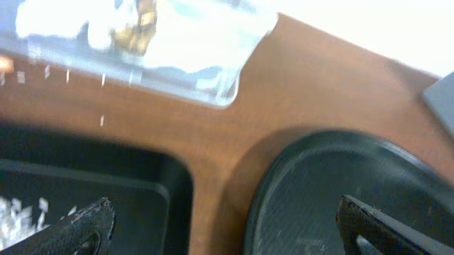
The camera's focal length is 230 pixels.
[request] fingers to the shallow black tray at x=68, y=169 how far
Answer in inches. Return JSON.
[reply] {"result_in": 5.4}
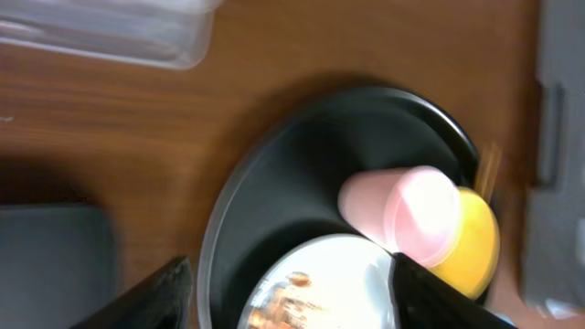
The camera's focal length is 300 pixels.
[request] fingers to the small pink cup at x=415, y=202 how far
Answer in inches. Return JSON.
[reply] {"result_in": 8.0}
